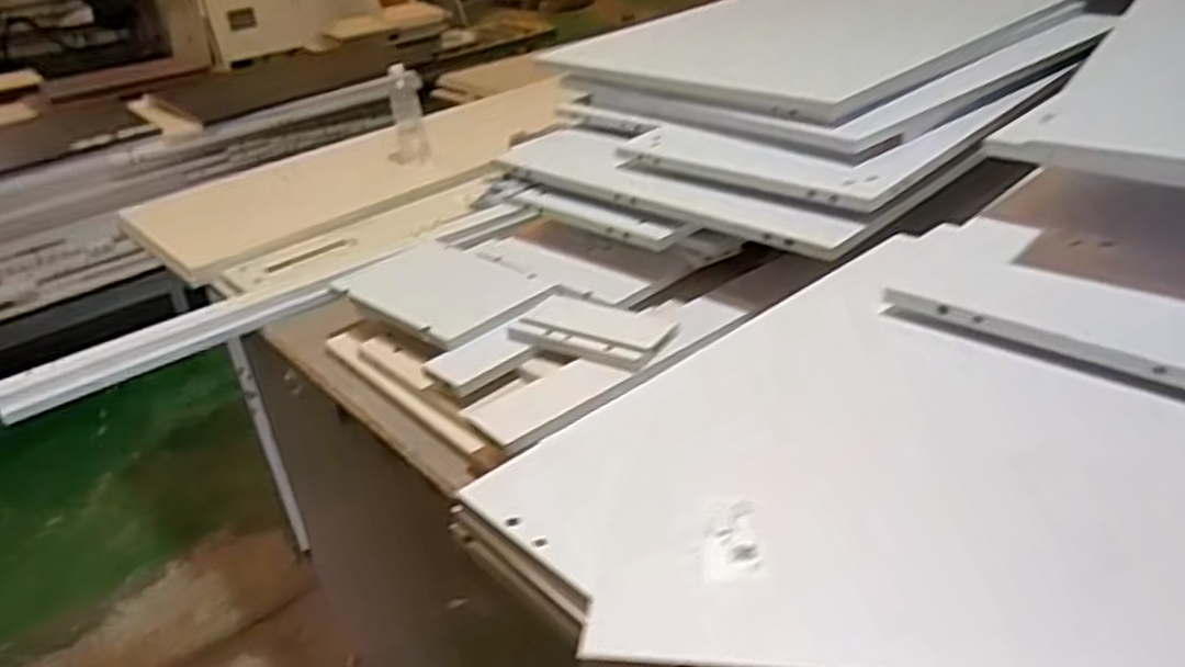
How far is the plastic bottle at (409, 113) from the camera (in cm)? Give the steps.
Edges: (402, 63), (411, 163)
Physical size ~ 22.0 cm
Apparent size = sqrt((411 - 402)**2 + (163 - 63)**2) = 100 px
Focal length ~ 860 px
Depth = focal length * physical size / apparent size = 860 * 22.0 / 100 = 189.2 cm
